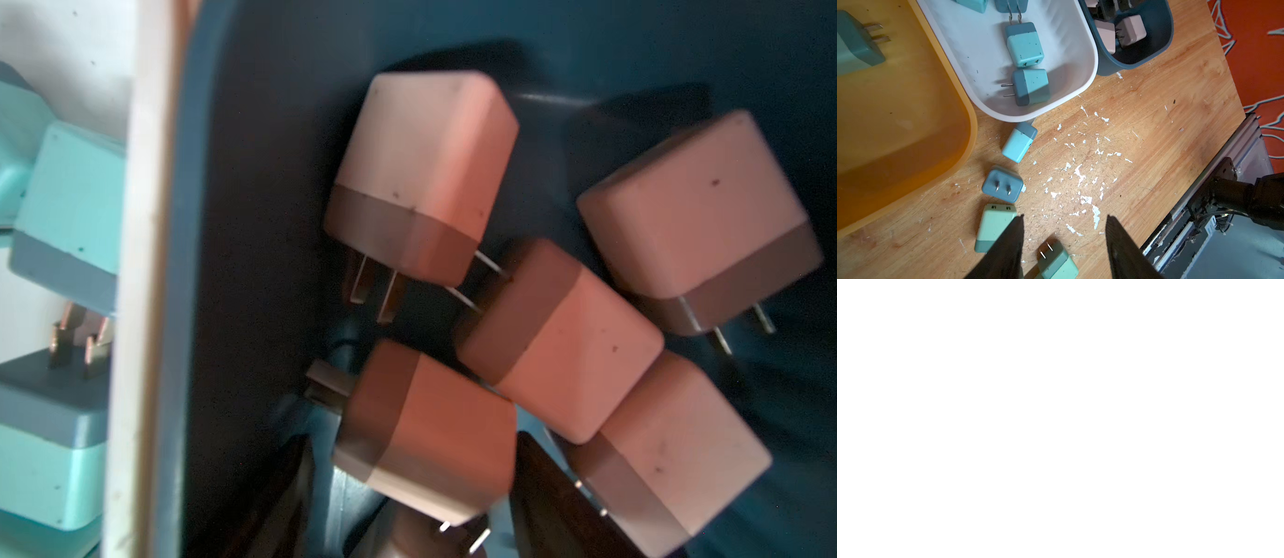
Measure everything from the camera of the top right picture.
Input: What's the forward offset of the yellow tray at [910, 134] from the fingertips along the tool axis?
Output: 0.099 m
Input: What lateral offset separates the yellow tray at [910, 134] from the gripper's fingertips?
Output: left: 0.177 m
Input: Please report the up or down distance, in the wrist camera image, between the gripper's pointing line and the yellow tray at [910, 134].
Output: up: 0.007 m
